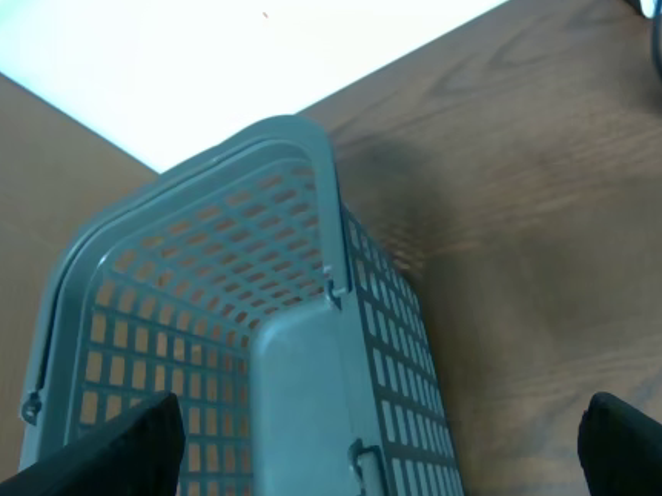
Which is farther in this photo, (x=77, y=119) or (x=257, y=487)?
(x=77, y=119)

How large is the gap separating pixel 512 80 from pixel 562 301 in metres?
0.30

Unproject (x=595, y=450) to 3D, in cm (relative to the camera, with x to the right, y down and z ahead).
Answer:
(4.7, 3.6, 8.5)

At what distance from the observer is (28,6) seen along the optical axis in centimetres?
66.5

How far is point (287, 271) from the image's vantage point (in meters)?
0.55

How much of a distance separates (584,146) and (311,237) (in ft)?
1.06

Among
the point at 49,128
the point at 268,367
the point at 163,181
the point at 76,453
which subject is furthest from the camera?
the point at 49,128

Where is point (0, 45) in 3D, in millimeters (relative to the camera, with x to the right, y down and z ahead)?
(-441, -272, 704)

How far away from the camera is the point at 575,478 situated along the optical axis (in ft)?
1.41

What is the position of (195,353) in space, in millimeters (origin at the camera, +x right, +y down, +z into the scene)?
(-147, 116, 565)

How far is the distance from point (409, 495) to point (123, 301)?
13.54 inches

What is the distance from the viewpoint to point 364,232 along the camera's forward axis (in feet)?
1.38

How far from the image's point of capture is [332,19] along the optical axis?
27.21 inches

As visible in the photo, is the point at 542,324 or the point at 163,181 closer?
the point at 163,181

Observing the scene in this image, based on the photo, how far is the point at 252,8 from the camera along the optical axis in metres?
0.68

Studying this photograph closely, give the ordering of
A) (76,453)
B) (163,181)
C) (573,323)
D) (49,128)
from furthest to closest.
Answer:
(49,128) → (573,323) → (163,181) → (76,453)

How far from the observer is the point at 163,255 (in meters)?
0.51

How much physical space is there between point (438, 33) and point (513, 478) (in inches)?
23.36

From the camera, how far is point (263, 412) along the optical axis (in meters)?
0.60

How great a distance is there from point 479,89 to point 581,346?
356 millimetres

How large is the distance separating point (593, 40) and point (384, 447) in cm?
56.1

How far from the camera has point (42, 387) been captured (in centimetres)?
41.1

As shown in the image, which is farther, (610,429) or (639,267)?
(639,267)
